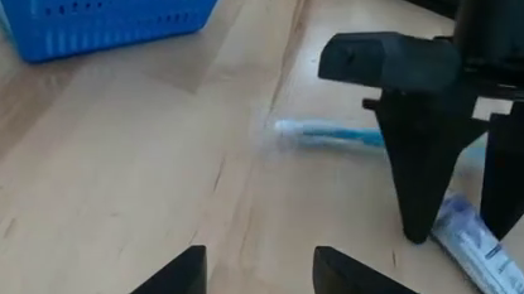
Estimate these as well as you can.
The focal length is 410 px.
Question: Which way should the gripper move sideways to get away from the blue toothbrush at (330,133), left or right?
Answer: Left.

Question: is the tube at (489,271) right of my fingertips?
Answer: Yep.

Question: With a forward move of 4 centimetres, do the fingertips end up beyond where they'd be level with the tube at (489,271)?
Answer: Nope.

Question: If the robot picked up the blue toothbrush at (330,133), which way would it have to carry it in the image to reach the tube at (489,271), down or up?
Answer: Down.

